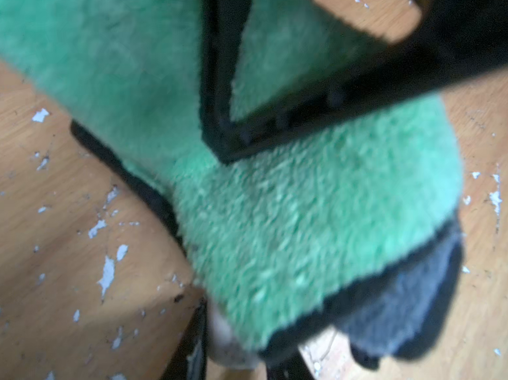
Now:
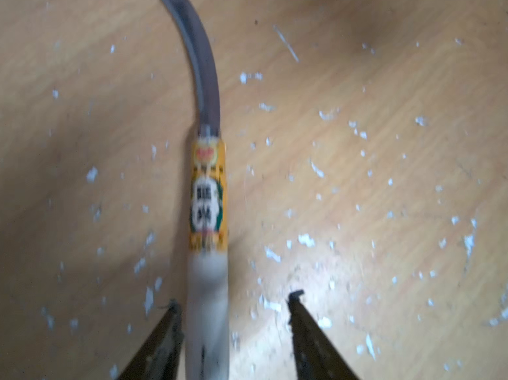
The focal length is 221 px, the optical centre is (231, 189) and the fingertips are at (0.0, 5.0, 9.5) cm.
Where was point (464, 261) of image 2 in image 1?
[494, 220]
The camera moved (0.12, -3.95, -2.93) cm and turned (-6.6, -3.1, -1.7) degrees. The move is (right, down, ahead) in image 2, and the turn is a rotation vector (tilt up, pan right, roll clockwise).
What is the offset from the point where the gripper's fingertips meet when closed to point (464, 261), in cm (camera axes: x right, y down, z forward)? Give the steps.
Match in image 1: (494, 220)
Lens distortion: small
Without the rotation = (494, 220) rotated by (6.6, 3.1, 1.7) degrees = (521, 204)
Disparity in x = 521 - 464 = 57 px
Pixels from centre = 521 - 231 = 290 px
Depth = (focal length × move right - pixels from centre × move ahead) / disparity = (221 × 0.12 - 290 × (-2.93)) / 57 = (26.52 - (-849.7)) / 57 = 876.22 / 57 = 15.4 cm
Right of the camera ≈ 16.2 cm
Down from the camera ≈ 4.7 cm
Offset = (right, down, depth) - fingertips = (16.2, 4.7, 15.4) - (0.0, 5.0, 9.5) = (16.2, -0.3, 5.9) cm
Is that point where the fingertips would close? no
